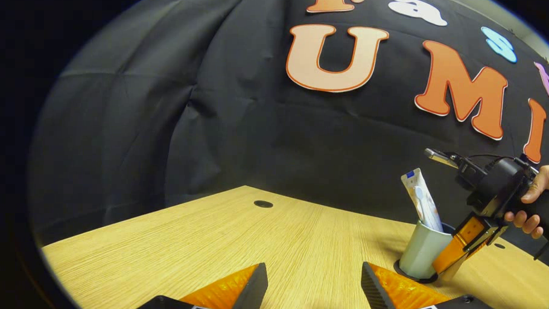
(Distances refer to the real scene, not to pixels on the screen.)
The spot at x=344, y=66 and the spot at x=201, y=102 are 45.0 centimeters apart.
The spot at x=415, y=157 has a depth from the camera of 46.3 centimeters.
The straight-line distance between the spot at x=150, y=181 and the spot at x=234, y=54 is 52.9 centimeters.
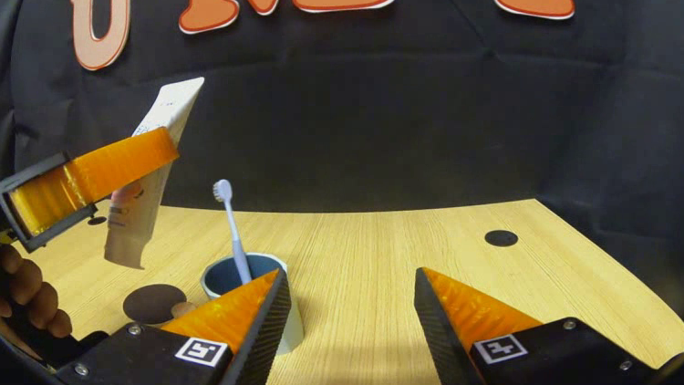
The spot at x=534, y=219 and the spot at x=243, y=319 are 48.1 centimeters apart.
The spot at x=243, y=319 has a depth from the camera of 10.3 centimeters.
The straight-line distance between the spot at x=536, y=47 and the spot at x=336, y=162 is 39.9 centimeters.
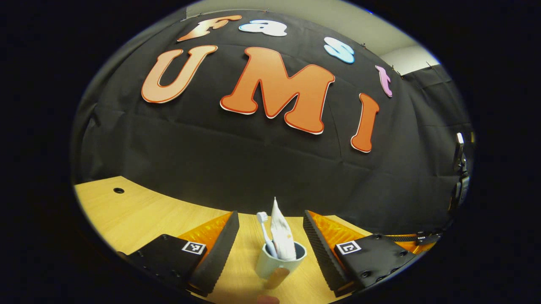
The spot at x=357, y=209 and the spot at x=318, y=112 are 57.9 centimeters apart.
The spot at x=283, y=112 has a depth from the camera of 42.3 centimeters.
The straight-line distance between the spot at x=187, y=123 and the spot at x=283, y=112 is 32.4 centimeters.
